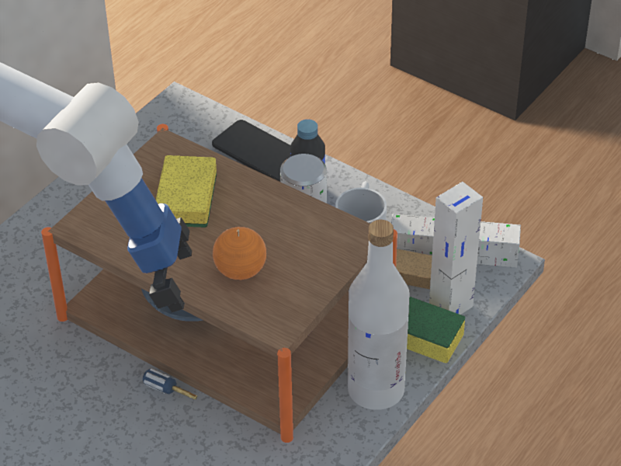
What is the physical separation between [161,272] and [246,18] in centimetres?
200.5

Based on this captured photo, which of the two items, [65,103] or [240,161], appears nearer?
[65,103]

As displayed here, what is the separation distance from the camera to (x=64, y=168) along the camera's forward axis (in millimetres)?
1669

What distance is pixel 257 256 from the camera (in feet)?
6.54

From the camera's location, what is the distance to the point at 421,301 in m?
2.18

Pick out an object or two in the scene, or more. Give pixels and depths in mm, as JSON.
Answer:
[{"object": "box", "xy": [456, 248], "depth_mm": 2098}, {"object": "bottle", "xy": [378, 325], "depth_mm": 1975}]

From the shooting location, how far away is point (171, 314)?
7.140 ft

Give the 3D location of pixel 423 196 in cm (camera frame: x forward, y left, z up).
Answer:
(325.1, -23.2, 7.4)

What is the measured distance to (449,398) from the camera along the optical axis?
2.88 m

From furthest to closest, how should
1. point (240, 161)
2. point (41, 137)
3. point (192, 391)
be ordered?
point (240, 161) → point (192, 391) → point (41, 137)

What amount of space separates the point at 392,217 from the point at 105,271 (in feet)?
1.37

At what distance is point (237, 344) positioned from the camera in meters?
2.15

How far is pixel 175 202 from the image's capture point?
2086 mm

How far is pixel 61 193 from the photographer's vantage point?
2391 millimetres

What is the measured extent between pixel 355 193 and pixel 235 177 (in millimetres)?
210

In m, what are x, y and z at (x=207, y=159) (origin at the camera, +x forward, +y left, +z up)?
(2.144, 0.139, 0.099)

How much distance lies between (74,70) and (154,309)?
22.20 inches
